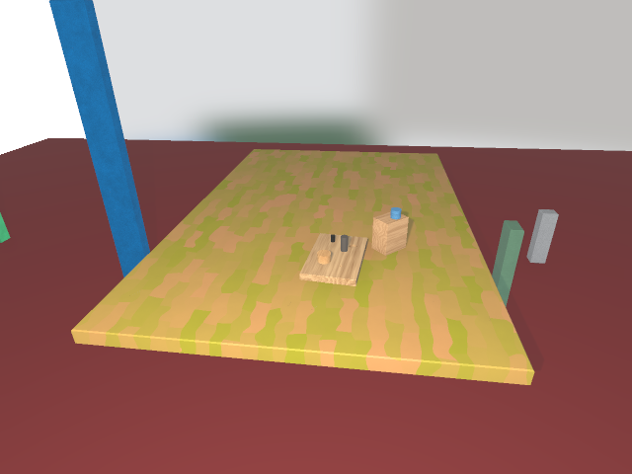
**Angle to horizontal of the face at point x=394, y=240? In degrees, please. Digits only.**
90

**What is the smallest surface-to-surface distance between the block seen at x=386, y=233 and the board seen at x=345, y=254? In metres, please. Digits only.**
0.012

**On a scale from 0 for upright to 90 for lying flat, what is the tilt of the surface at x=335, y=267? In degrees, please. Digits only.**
89

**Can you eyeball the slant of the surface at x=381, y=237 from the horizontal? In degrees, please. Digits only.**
90

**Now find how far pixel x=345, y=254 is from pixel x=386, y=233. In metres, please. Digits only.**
0.096

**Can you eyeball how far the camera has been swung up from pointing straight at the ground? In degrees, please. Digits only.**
63

